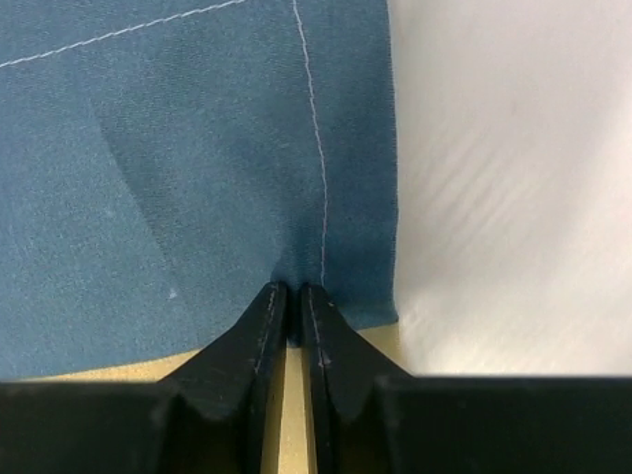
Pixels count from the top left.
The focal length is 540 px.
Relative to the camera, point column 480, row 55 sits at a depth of 12.3 centimeters.
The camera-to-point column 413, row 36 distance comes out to 12.2 centimeters.
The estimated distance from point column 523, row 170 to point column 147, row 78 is 9.4 centimeters.
